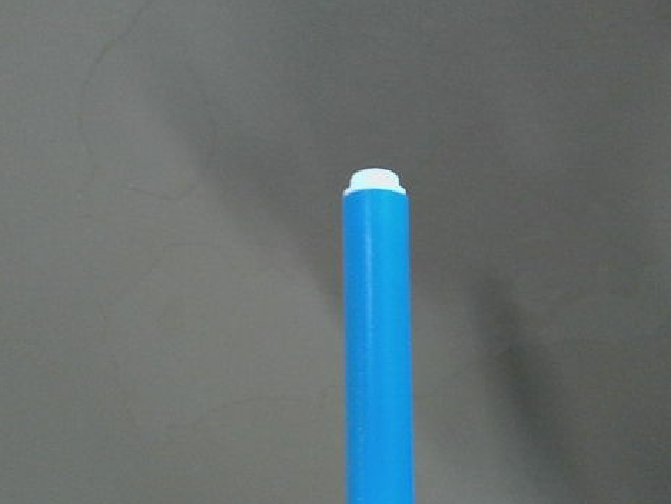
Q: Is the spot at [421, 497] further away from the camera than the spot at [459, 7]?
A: Yes
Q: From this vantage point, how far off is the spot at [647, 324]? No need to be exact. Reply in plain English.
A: The camera is 247 mm from the spot at [647, 324].
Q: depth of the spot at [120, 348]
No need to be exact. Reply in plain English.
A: Estimated at 309 mm.
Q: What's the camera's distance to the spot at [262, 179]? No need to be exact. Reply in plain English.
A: About 273 mm from the camera.
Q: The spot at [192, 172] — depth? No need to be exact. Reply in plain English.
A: 280 mm, roughly.
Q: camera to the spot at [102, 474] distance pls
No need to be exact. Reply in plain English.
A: The spot at [102, 474] sits about 327 mm away.
